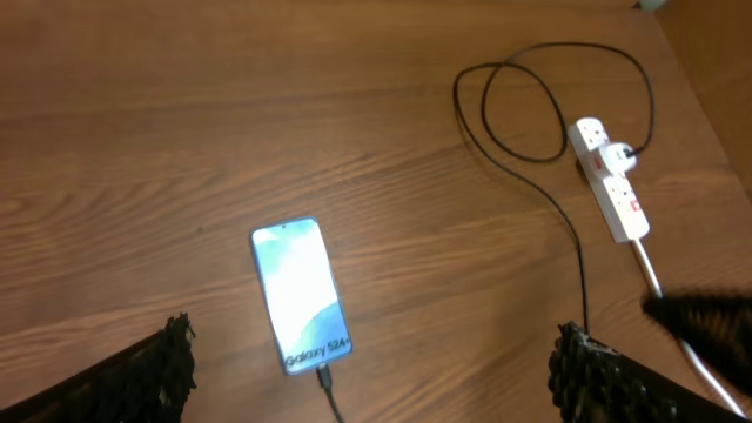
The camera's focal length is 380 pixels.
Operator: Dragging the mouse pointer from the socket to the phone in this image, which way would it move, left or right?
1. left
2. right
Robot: 1
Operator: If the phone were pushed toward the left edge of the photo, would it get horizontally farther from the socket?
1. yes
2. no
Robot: 1
